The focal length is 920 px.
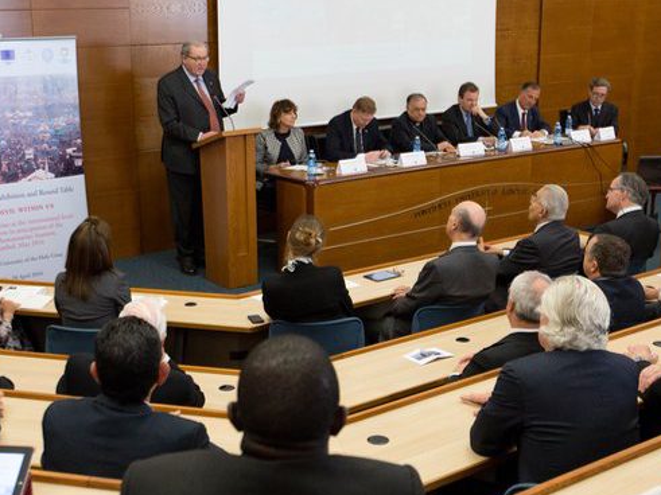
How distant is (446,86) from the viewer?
9927 mm

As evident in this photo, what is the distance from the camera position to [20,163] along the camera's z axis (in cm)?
704

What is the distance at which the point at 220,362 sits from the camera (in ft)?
16.0

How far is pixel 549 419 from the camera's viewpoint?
2.98 metres

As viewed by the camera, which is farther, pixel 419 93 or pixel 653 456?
pixel 419 93

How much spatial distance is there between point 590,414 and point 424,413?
0.62 m

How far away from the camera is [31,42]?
6.98 m

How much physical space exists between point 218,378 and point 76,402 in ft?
4.14

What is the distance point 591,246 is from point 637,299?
0.35 metres

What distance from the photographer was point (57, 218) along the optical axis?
7299mm

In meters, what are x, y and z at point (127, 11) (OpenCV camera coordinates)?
(-1.73, -2.01, 7.78)

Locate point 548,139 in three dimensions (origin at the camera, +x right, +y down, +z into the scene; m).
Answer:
(2.16, -1.07, 9.25)

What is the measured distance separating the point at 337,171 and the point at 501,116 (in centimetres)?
281

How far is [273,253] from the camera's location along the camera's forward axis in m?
8.43

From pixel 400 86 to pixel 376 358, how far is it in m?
5.88

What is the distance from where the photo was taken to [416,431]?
10.7ft

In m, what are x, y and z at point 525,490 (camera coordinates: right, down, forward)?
(0.58, 0.72, 2.78)

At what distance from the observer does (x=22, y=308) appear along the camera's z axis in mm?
4895

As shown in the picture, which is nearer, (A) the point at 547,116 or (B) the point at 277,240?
(B) the point at 277,240

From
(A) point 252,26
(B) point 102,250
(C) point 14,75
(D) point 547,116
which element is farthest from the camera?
(D) point 547,116

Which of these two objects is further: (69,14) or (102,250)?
(69,14)

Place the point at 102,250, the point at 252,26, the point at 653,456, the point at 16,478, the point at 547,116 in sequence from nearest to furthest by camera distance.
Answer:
the point at 16,478 → the point at 653,456 → the point at 102,250 → the point at 252,26 → the point at 547,116

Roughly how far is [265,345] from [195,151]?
600 cm
